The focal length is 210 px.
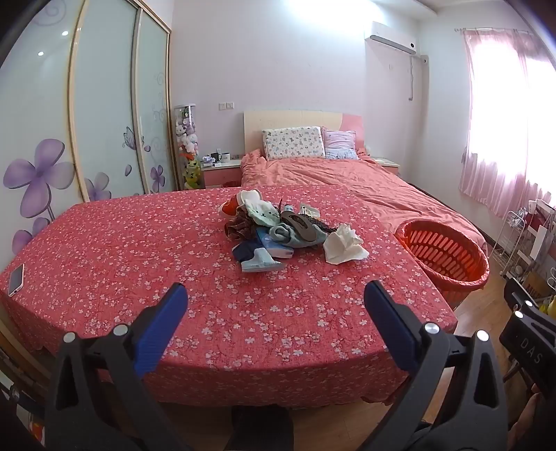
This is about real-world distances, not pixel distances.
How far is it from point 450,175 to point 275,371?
10.050 ft

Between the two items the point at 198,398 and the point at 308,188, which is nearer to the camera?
the point at 198,398

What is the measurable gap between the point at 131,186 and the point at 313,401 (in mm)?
1731

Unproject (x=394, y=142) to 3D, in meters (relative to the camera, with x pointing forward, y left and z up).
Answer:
(2.552, -1.685, 1.215)

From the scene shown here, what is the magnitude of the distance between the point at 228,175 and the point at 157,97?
1.168 meters

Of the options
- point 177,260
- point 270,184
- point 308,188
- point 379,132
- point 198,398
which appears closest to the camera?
point 198,398

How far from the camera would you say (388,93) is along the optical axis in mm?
2192

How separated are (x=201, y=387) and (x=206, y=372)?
0.049 meters

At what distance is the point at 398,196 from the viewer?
1.320 meters

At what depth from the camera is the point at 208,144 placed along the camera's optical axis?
2.266 meters

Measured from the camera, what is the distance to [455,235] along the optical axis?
0.446 metres

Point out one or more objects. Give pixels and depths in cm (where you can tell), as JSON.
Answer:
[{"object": "orange slatted basket", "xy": [448, 256], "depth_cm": 47.1}, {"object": "crumpled white tissue", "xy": [342, 244], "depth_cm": 34.7}, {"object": "phone", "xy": [16, 279]}, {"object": "red floral cloth", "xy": [139, 249], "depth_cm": 36.8}, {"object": "wardrobe", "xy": [104, 104]}]

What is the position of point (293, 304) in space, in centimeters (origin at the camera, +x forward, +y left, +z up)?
(27.5, -2.3, -10.5)

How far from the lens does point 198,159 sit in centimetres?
222.4

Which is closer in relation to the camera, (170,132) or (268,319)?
(268,319)

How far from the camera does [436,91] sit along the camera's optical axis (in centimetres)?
188.6

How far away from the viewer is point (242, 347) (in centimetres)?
21.6

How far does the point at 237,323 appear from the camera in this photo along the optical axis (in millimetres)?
246
